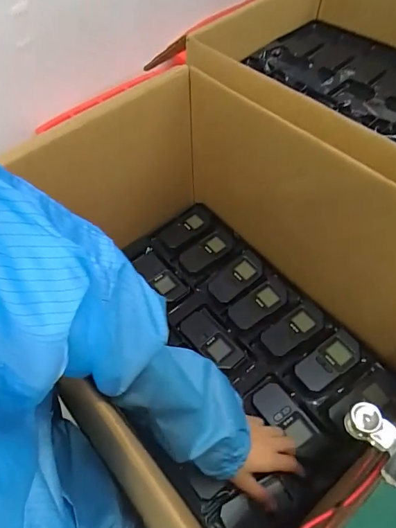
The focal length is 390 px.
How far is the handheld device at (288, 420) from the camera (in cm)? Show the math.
Edge pixels: (259, 389), (317, 453)
Actual size: about 12.6 cm
Apparent size = sqrt((317 - 259)^2 + (453 - 389)^2) = 86 px
Depth = focal length * actual size / apparent size = 390 * 12.6 / 86 = 57.1 cm
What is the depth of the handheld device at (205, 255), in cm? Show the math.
Edge pixels: (182, 268), (229, 237)
Actual size: about 10.9 cm
Apparent size = sqrt((229 - 182)^2 + (268 - 237)^2) = 56 px
Depth = focal length * actual size / apparent size = 390 * 10.9 / 56 = 75.9 cm
